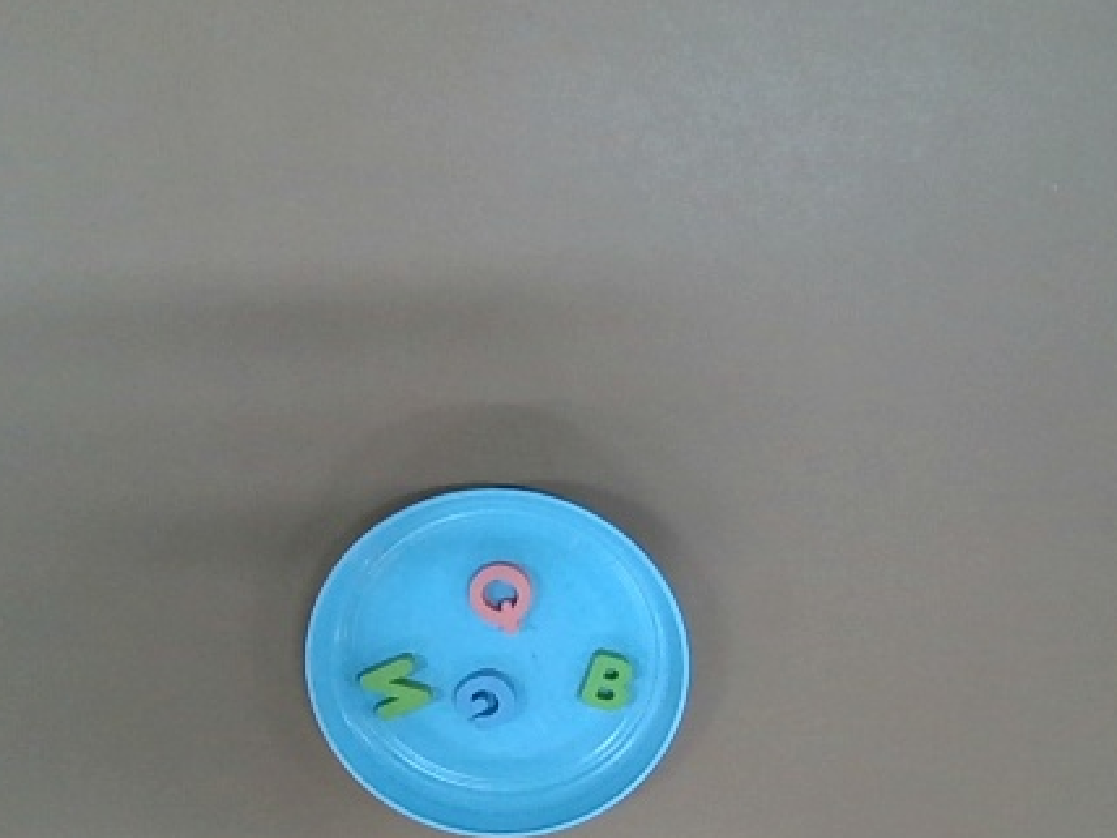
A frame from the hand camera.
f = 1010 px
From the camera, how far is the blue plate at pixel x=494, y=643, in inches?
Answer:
21
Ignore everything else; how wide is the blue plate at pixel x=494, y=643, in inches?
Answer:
8
